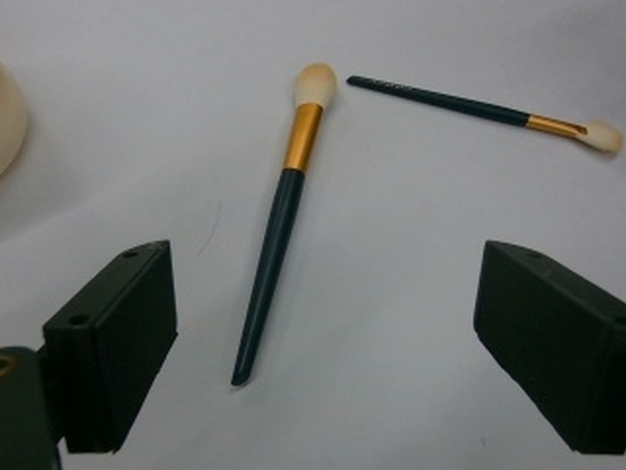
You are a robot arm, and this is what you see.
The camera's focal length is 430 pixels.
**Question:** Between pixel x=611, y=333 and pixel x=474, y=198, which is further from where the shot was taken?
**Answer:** Checking pixel x=474, y=198 against pixel x=611, y=333, the farther from the camera turns out to be pixel x=474, y=198.

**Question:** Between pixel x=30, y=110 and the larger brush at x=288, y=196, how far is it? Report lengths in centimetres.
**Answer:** The larger brush at x=288, y=196 and pixel x=30, y=110 sit about 15.1 centimeters from each other.

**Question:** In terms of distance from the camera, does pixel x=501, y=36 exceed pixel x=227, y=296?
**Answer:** Yes

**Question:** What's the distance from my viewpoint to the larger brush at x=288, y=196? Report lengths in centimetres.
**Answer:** The camera depth at the larger brush at x=288, y=196 is 20.6 centimeters.

